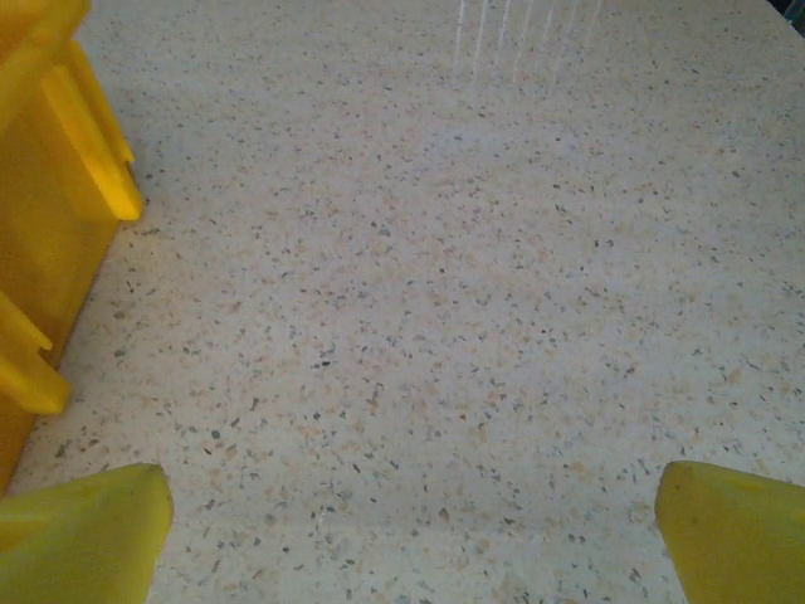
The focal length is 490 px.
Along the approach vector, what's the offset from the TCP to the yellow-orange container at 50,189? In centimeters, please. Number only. 9
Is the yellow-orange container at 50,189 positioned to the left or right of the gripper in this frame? left
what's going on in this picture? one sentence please a gripper with two yellow fingers is over a pale speckled surface, with part of a yellow-orange plastic container at the left edge.
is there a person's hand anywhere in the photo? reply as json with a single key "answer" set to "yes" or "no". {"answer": "no"}
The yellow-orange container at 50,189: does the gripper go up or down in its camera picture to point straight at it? up
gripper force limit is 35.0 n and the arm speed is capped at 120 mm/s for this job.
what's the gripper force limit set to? 35.0 n
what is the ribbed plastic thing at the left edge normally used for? it looks like a bin or crate, which is normally used for holding and storing things.
